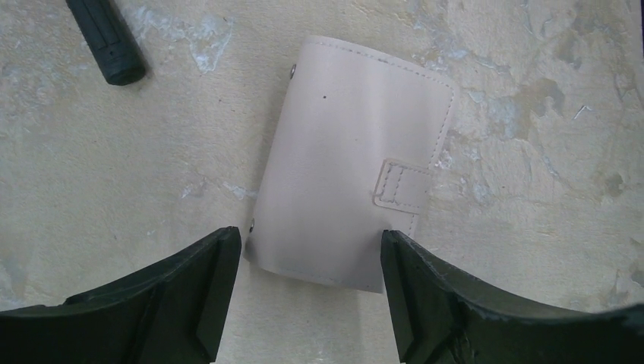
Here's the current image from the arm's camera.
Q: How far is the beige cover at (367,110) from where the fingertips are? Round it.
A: The distance separating the beige cover from the fingertips is 0.06 m.
